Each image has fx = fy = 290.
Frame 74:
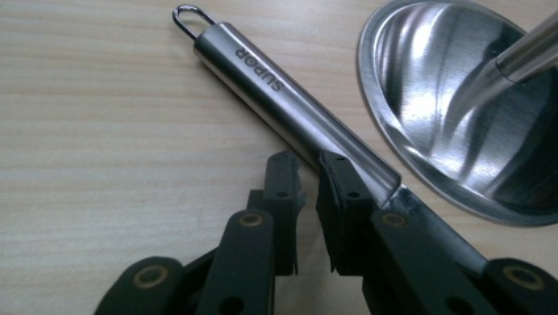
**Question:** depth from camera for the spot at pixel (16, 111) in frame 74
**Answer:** Roughly 10.4 cm

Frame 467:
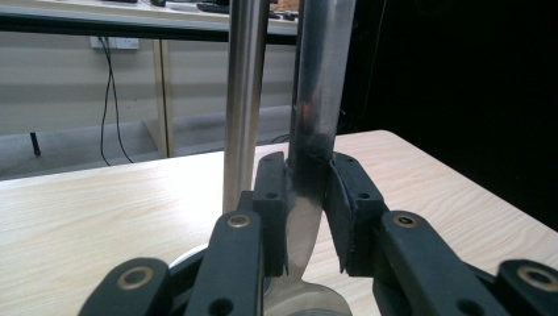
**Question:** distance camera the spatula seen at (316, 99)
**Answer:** Roughly 8.9 cm

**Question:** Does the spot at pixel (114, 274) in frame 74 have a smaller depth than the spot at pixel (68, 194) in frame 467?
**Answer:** Yep

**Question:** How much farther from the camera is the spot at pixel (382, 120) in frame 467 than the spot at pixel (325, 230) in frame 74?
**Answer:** 132.9 cm

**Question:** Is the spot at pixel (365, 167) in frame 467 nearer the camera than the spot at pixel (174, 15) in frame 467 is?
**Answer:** Yep

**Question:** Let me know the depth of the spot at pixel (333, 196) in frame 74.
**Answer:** Roughly 7.8 cm

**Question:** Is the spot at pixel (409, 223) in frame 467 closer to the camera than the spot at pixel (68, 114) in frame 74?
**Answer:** Yep

